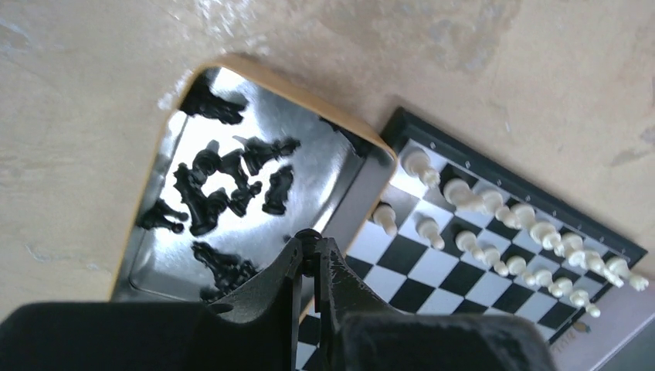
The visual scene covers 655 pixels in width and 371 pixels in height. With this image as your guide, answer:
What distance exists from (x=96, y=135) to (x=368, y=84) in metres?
0.17

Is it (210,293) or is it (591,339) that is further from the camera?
(591,339)

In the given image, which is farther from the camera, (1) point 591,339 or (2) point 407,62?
(1) point 591,339

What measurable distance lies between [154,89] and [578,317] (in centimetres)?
41.8

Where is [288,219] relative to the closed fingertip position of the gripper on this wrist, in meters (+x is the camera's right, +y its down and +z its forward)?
(-0.024, -0.002, 0.095)

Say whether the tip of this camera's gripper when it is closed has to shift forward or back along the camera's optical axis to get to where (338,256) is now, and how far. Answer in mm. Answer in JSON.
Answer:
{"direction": "back", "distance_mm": 32}

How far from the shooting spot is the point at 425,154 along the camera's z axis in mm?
219

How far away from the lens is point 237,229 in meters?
0.24

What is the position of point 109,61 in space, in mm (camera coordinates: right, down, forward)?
(-125, -71, 184)

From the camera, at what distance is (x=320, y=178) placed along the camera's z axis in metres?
0.23

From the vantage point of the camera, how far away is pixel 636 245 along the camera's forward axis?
29.4cm

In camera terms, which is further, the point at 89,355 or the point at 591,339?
the point at 591,339

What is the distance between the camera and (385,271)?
260 millimetres

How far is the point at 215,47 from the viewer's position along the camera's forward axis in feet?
0.62

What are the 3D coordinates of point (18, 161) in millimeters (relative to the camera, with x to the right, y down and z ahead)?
(-191, -16, 201)

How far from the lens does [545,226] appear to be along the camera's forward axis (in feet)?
0.83

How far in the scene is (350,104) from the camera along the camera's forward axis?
21.5cm

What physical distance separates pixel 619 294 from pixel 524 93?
8.91 inches

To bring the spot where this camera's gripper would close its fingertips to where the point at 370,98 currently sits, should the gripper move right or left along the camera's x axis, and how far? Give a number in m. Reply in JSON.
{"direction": "right", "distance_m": 0.032}

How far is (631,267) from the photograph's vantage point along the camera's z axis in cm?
30.3

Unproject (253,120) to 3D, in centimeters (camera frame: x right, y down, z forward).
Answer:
(-4.9, -4.3, 20.8)

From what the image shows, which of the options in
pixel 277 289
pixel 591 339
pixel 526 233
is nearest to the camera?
pixel 277 289

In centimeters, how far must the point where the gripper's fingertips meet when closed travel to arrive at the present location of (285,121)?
9.6

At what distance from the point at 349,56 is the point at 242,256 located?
0.16 metres

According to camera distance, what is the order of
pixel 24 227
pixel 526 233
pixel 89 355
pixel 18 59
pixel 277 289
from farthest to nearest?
pixel 526 233, pixel 24 227, pixel 18 59, pixel 277 289, pixel 89 355

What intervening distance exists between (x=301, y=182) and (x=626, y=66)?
24.4 centimetres

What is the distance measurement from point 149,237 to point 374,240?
0.526ft
